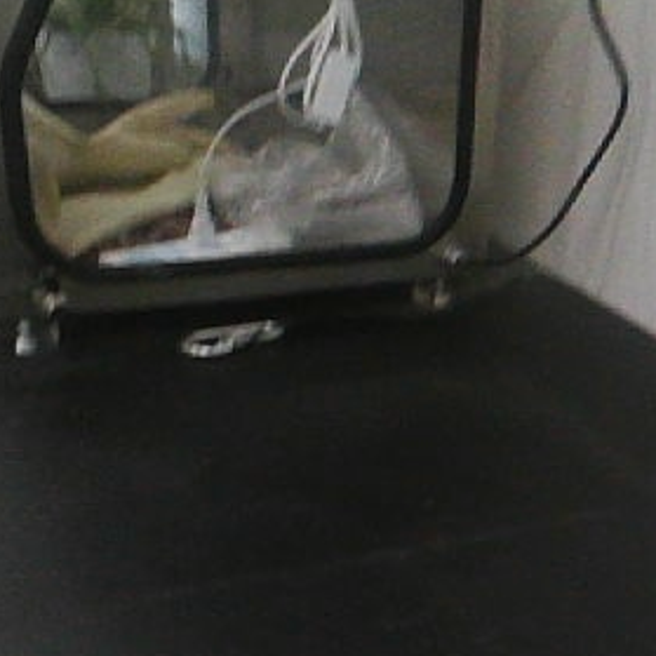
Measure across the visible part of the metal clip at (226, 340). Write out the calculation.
True size ≈ 9.2 cm
Opposite edges: (181, 347), (284, 332)
Apparent size = sqrt((284 - 181)^2 + (347 - 332)^2) = 104 px
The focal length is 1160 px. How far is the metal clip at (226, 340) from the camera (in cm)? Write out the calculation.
Distance = focal length * true size / apparent size = 1160 * 9.2 / 104 = 102.6 cm
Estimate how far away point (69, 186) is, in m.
1.00
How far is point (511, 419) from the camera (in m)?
0.91
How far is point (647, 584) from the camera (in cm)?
70.9
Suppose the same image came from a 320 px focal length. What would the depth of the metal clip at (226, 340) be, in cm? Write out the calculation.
Distance = focal length * true size / apparent size = 320 * 9.2 / 104 = 28.3 cm
